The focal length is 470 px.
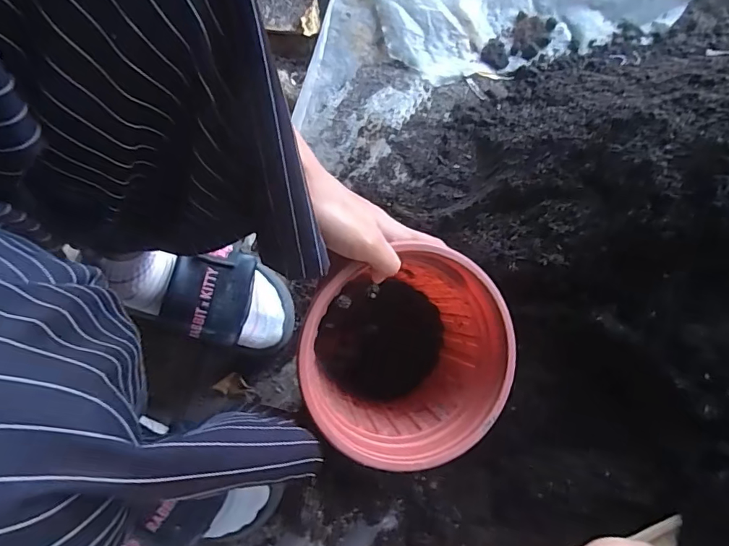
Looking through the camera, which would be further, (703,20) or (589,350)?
(703,20)

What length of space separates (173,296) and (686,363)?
46.4 cm

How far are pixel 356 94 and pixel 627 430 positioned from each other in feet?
1.571

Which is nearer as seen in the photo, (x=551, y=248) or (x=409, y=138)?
(x=551, y=248)

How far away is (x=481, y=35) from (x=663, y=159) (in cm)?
34.3

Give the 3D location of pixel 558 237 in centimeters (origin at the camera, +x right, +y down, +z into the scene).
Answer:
(17.5, -3.2, 41.8)

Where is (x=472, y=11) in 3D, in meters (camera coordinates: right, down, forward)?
(0.143, -0.346, 0.617)

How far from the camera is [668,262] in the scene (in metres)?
0.373

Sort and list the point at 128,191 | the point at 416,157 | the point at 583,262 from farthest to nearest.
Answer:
1. the point at 416,157
2. the point at 583,262
3. the point at 128,191

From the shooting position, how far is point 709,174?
35.1 centimetres

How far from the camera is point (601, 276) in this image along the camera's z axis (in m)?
0.397

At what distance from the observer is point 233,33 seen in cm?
21.0

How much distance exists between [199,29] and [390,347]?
1.218 ft

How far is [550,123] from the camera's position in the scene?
48.1 cm

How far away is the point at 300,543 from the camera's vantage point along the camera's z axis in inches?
19.39

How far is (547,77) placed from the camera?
0.587 meters

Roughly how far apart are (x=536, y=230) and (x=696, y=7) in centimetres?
45.0

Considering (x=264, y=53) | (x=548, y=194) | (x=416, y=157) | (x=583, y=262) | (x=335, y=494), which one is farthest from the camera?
(x=416, y=157)

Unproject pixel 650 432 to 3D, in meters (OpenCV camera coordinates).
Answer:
(0.251, 0.140, 0.406)

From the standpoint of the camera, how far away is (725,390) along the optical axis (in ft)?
1.223

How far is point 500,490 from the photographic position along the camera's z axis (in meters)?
0.474

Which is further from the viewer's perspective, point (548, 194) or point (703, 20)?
point (703, 20)

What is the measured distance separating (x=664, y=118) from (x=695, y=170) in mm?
67
